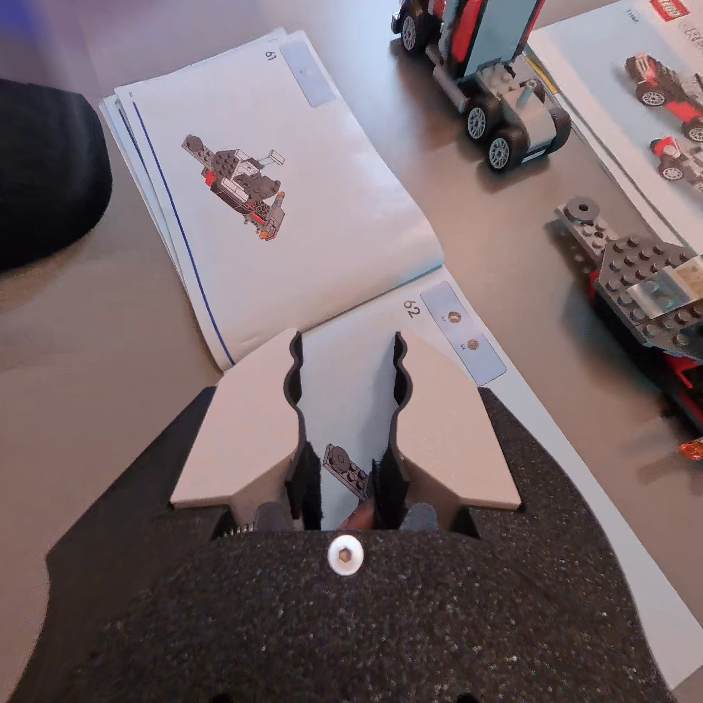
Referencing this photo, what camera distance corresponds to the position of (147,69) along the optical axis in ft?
0.633

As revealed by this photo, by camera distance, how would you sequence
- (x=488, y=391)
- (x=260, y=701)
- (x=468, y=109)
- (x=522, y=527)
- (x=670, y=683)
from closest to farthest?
(x=260, y=701)
(x=522, y=527)
(x=488, y=391)
(x=670, y=683)
(x=468, y=109)

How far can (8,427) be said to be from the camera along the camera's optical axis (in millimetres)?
138

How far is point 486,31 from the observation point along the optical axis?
0.491ft

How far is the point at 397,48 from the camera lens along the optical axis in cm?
19.8

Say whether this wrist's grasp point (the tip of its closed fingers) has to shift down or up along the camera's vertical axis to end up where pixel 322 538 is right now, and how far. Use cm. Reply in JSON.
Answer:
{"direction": "down", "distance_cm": 4.2}

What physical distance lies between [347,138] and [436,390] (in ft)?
0.551

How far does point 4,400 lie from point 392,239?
0.206 meters

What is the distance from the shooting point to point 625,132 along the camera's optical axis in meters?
0.178

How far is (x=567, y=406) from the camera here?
0.140 m

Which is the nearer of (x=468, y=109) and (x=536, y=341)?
(x=536, y=341)

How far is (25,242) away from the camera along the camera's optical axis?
0.490 feet

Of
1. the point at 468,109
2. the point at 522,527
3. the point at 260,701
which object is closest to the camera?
the point at 260,701

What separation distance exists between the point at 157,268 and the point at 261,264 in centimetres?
5.7

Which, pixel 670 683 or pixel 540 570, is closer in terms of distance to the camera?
pixel 540 570

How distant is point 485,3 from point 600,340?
169 mm

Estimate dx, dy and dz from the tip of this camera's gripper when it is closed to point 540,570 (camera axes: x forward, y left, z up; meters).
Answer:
(-0.093, -0.035, -0.047)

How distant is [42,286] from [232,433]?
16.4cm

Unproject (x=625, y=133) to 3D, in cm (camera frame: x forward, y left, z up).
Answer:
(17.7, -16.5, 13.1)

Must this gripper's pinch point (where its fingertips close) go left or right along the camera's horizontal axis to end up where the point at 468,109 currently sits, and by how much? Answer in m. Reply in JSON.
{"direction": "right", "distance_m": 0.071}

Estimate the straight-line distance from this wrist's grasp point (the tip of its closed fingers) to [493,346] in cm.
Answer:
7.3

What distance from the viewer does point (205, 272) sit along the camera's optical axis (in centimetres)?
15.5

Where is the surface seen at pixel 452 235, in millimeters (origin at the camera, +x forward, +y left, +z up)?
(164, -56, 64)

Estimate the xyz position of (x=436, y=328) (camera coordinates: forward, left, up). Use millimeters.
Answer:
(149, -43, 11)

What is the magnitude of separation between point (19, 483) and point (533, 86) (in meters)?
0.312

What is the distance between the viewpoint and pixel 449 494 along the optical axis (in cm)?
6.4

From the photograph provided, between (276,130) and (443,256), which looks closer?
(443,256)
